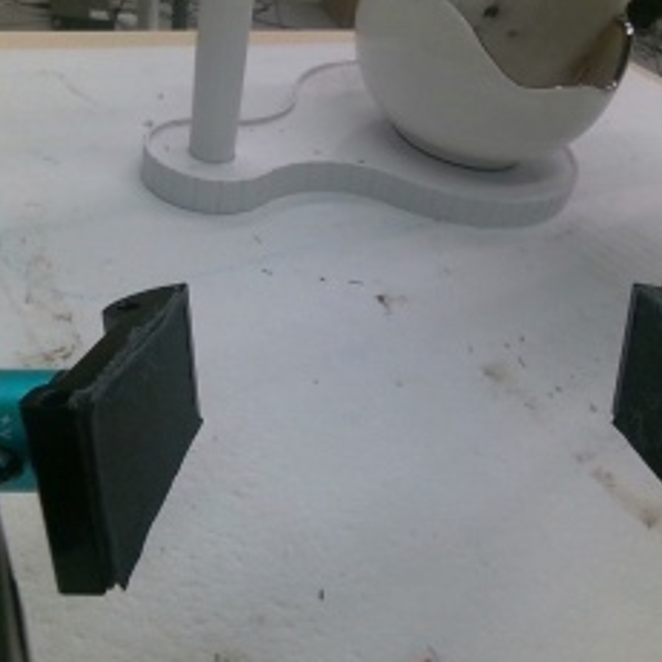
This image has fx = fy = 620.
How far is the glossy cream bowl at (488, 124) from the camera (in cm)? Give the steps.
Physical size ~ 12.1 cm
Edges: (359, 56), (610, 101)
Apparent size = sqrt((610 - 359)**2 + (101 - 56)**2) = 255 px
Distance = focal length * physical size / apparent size = 620 * 12.1 / 255 = 29.4 cm
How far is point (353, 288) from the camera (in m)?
0.250
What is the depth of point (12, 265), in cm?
21.5
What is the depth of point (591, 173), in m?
0.401
